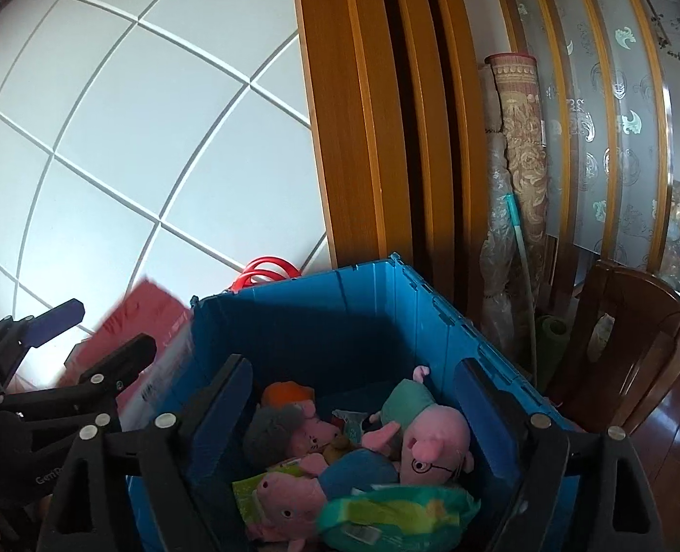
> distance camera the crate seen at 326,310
about 587 millimetres
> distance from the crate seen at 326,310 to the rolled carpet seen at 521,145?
about 840 millimetres
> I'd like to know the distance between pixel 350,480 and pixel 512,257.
about 908 millimetres
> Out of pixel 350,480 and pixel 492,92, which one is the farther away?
pixel 492,92
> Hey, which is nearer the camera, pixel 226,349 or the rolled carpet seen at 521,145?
pixel 226,349
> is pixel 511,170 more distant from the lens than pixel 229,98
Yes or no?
yes
